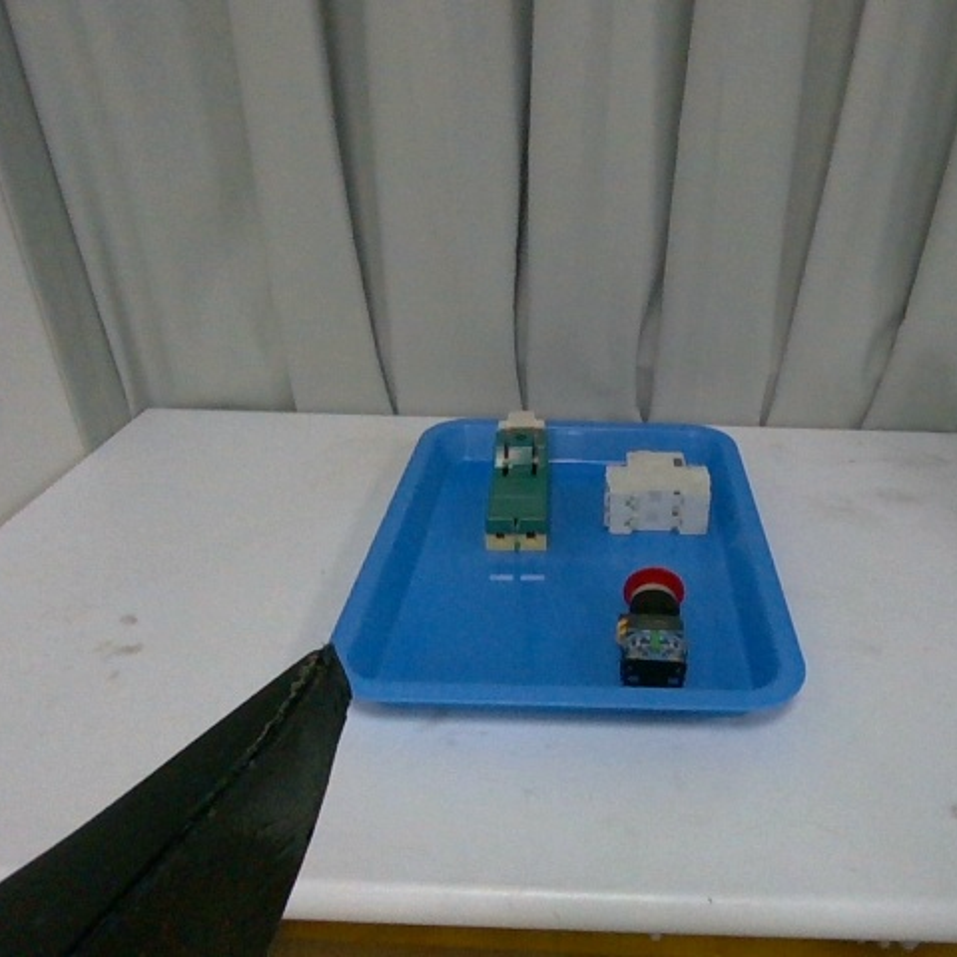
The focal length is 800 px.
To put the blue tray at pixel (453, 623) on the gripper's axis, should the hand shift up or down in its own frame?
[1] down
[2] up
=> 1
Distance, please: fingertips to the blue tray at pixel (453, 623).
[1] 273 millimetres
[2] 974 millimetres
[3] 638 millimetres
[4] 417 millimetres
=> 4
